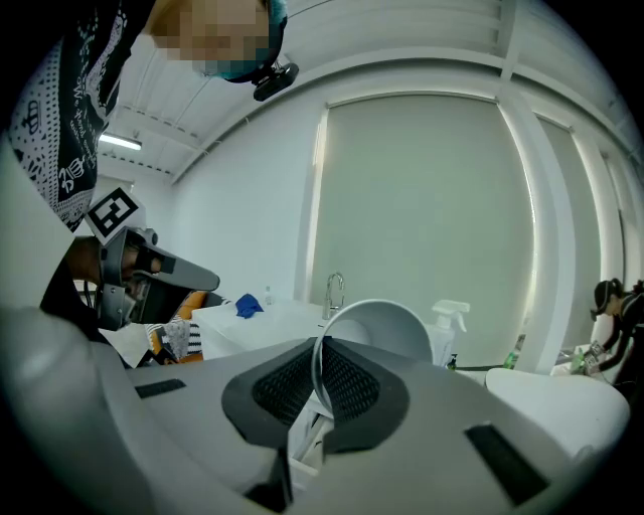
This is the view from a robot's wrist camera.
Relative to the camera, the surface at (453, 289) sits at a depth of 70.4 centimeters.
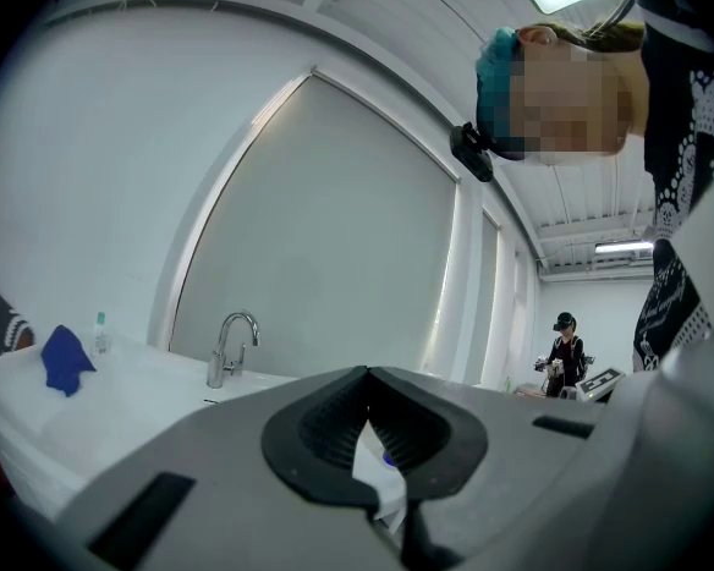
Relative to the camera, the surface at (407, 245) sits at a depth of 119.4 centimeters.
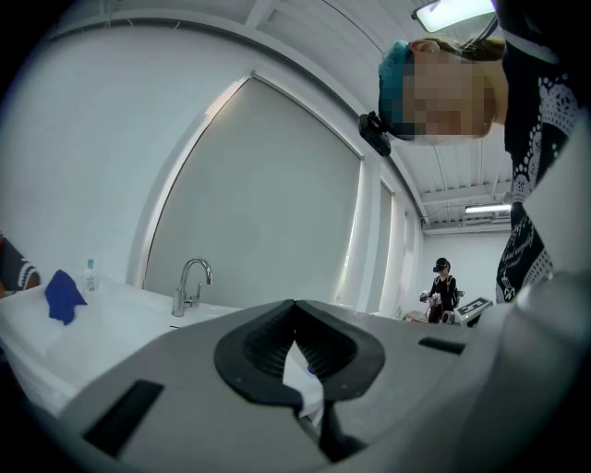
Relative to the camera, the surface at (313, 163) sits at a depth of 116.2 centimeters.
